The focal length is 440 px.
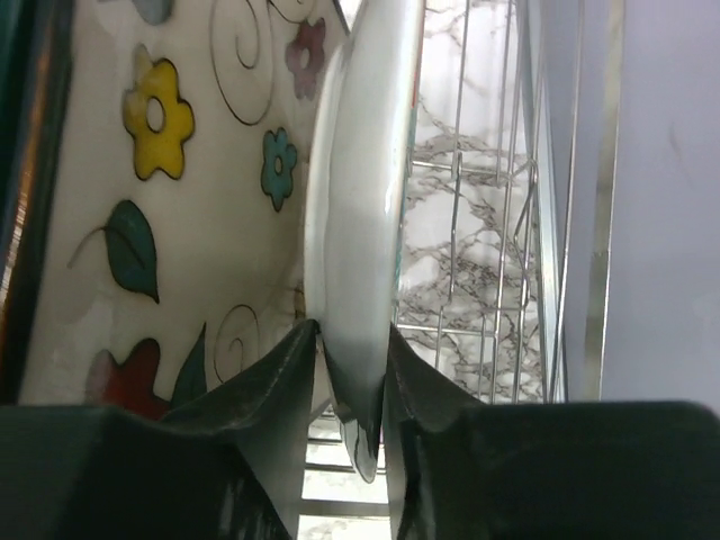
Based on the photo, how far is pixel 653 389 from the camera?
0.898 feet

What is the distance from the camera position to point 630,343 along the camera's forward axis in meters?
0.29

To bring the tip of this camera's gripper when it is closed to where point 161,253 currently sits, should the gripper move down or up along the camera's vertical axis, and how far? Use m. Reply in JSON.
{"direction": "up", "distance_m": 0.025}

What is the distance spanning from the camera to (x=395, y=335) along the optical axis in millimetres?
126

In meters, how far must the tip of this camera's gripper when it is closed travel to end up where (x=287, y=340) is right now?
0.03

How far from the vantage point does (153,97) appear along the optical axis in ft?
0.37

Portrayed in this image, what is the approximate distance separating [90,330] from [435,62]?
30.4 cm

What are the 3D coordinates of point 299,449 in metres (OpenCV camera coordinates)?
(-0.016, 0.045, 0.112)

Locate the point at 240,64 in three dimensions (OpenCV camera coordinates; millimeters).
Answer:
(-43, -73, 154)

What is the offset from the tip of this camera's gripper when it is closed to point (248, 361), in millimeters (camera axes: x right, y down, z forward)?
(-41, 17, 30)

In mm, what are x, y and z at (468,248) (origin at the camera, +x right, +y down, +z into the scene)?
(76, -18, 319)

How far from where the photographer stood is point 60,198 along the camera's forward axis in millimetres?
82

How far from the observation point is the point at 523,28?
335mm

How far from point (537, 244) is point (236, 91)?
0.25 meters

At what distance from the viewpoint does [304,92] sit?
21.3cm

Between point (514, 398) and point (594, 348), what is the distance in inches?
4.48

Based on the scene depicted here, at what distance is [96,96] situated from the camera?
90 millimetres

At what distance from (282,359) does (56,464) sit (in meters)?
0.08

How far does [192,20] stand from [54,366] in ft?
0.33

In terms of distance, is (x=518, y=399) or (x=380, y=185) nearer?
(x=380, y=185)

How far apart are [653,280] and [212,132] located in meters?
0.27

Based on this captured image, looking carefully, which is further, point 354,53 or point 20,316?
point 354,53

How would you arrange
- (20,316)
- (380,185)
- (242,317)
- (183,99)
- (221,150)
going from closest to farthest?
(20,316) → (380,185) → (183,99) → (221,150) → (242,317)

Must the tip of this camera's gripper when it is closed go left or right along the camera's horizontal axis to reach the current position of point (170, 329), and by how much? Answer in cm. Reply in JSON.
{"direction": "left", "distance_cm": 5.1}

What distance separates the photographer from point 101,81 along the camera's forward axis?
9.1 cm

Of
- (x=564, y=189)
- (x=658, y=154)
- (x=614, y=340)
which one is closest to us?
(x=658, y=154)

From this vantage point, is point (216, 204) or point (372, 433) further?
point (216, 204)
